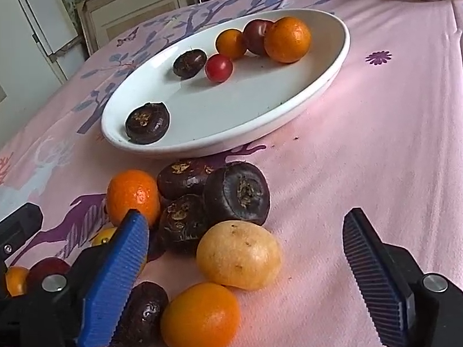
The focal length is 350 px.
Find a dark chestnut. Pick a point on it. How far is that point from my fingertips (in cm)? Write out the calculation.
Where the fingertips would meet: pixel (250, 220), depth ≈ 12.9 cm
Dark chestnut: pixel (237, 192), depth ≈ 19.2 cm
Ahead = object depth - fingertip depth = 19.2 - 12.9 = 6.3 cm
Right of the fingertips ≈ -0.7 cm
Down from the fingertips ≈ 0.1 cm
Total distance = √(ahead² + right² + down²) = √(6.3² + (-0.7)² + 0.1²) = 6.3 cm
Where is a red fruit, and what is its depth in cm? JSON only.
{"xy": [217, 68], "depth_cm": 34.9}
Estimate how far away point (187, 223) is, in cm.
19.8
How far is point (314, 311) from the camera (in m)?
0.145
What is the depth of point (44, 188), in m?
0.333
